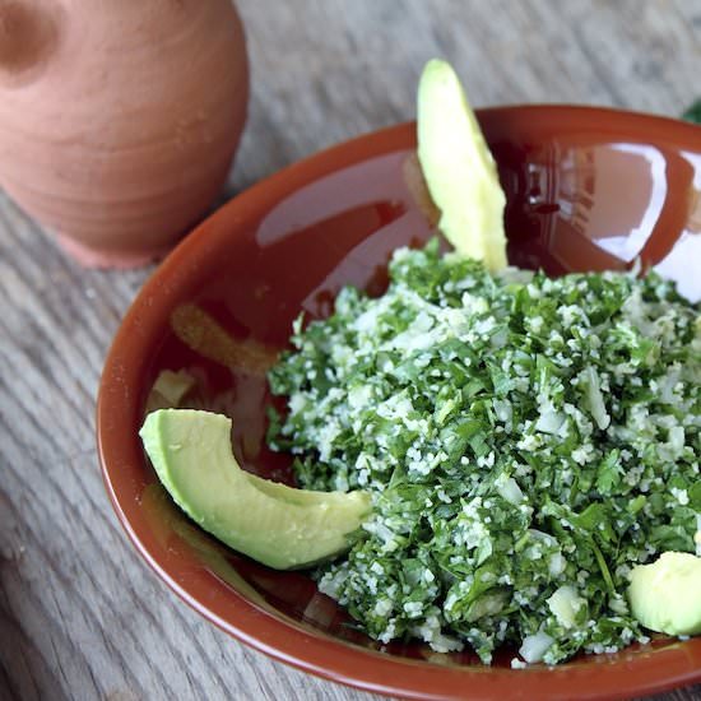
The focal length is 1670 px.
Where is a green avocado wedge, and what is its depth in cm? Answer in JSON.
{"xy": [245, 493], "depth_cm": 51.6}
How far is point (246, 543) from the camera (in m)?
0.521
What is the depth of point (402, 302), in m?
0.587
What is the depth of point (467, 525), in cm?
51.1
